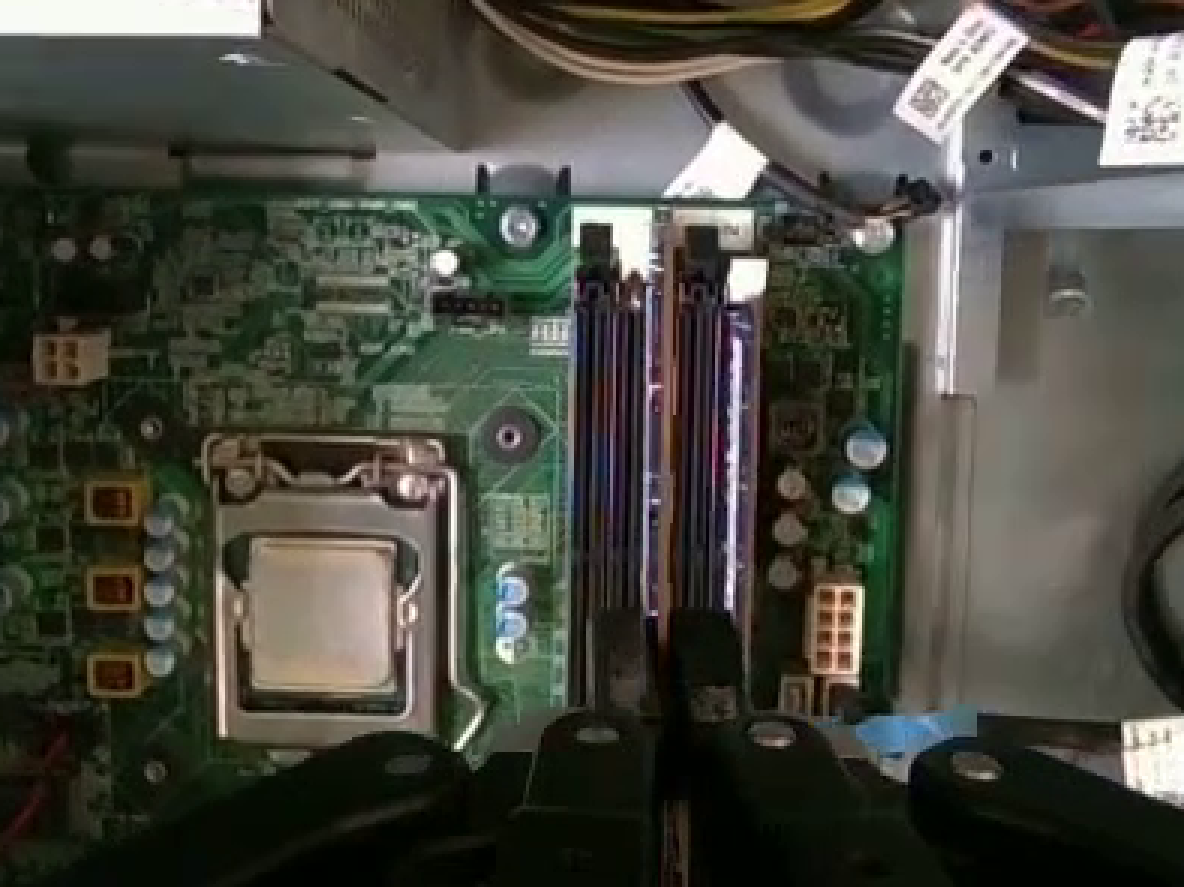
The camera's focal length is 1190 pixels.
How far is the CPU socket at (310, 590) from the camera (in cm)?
24.7
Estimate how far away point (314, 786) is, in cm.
10.5
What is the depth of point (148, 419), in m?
0.248
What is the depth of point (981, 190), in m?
0.244
